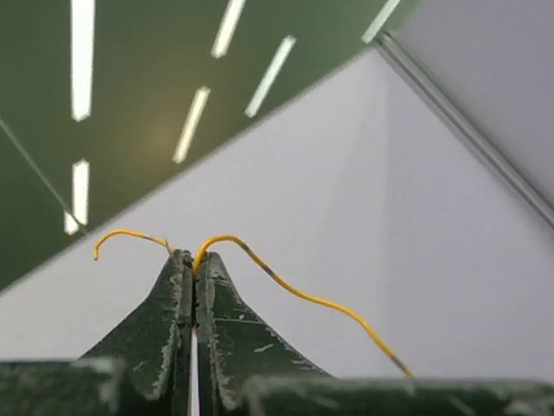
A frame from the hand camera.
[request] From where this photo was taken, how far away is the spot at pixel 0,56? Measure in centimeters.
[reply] about 92.4 centimeters
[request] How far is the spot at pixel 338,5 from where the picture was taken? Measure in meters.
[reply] about 1.384 meters
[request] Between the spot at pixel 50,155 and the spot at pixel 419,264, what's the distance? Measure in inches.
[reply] about 25.2 inches
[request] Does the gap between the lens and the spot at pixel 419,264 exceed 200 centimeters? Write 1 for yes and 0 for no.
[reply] 0
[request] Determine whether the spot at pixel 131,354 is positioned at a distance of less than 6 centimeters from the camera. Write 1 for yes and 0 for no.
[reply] 0
